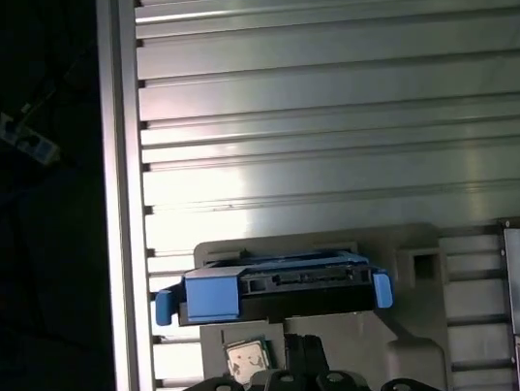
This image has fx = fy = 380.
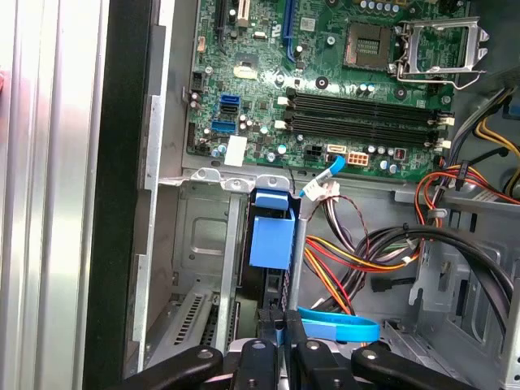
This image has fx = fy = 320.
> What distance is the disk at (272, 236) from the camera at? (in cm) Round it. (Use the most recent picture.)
17
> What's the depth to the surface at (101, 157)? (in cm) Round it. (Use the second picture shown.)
14
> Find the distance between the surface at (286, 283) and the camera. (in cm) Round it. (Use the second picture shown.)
18
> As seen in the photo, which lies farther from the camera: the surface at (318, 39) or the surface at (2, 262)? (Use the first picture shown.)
surface at (2, 262)
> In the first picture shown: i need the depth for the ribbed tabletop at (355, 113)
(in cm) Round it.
35
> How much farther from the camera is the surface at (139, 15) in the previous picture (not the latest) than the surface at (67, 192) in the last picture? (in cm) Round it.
5
